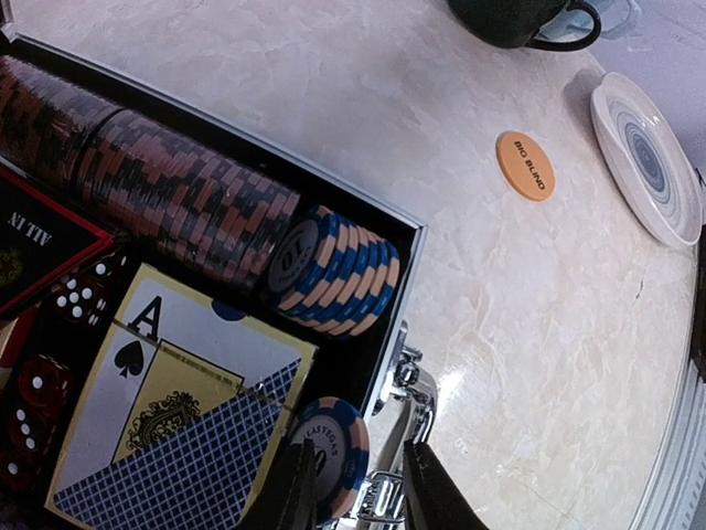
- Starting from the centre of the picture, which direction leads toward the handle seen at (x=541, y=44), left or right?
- Right
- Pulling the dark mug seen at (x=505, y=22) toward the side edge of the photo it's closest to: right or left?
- Right
